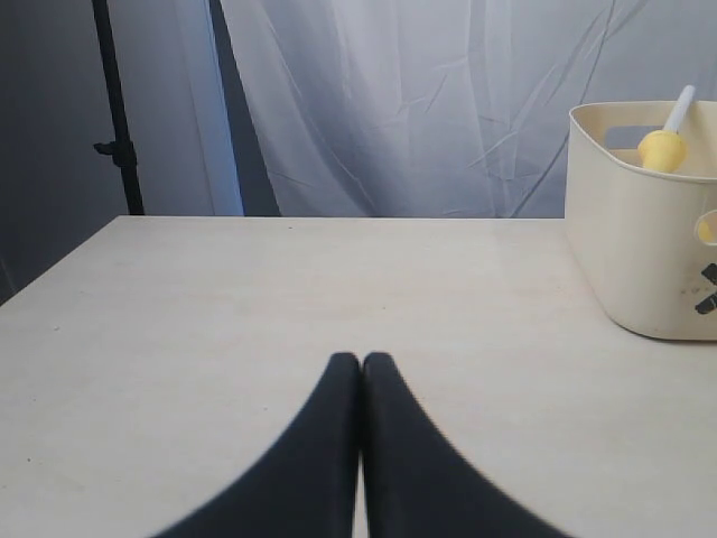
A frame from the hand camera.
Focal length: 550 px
### I'm trying to tell which is farther from the camera, pixel (599, 121) or pixel (193, 84). Tell me briefly.
Seen from the camera, of pixel (599, 121) and pixel (193, 84) the further one is pixel (193, 84).

### What's the z-distance of pixel (318, 226) from the camera? Tell me briefly.
The range from the camera to pixel (318, 226) is 68.6 cm.

### Find the real distance, not the image one, between pixel (373, 327) and pixel (193, 84). Tell me briefly.
The direct distance between pixel (373, 327) and pixel (193, 84) works out to 68.1 cm.

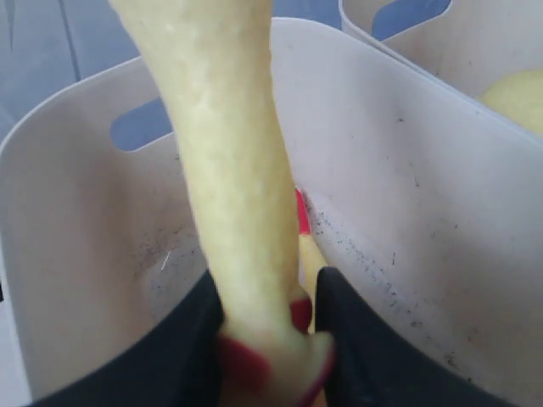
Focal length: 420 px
### I'm trying to tell which is farther from the camera, pixel (310, 118) or pixel (218, 166). Tell me briefly.
Seen from the camera, of pixel (310, 118) and pixel (218, 166) the further one is pixel (310, 118).

### What's the z-distance of pixel (378, 335) from the camera? Tell me briefly.
The range from the camera to pixel (378, 335) is 8.1 cm.

### Find the real distance, not the image one, between pixel (321, 368) and pixel (218, 166). Tell me briefly.
The direct distance between pixel (321, 368) and pixel (218, 166) works out to 4.7 cm.

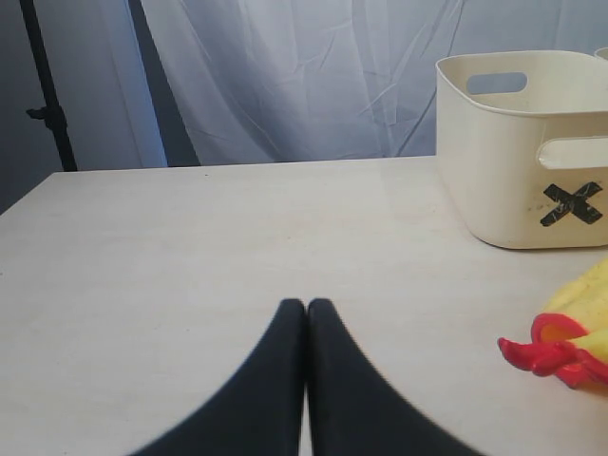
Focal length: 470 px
### I'm trying to tell which is farther from the camera, pixel (161, 412) or pixel (106, 242). Tell me briefly.
Seen from the camera, of pixel (161, 412) and pixel (106, 242) the further one is pixel (106, 242).

### What's the z-distance of pixel (455, 350) from the camera? Tell me briefly.
The range from the camera to pixel (455, 350) is 36.1 cm.

### Find the real distance, not the image one, between pixel (473, 268) and pixel (161, 412). Tell me briefly.
The direct distance between pixel (473, 268) and pixel (161, 412) works out to 29.7 cm.

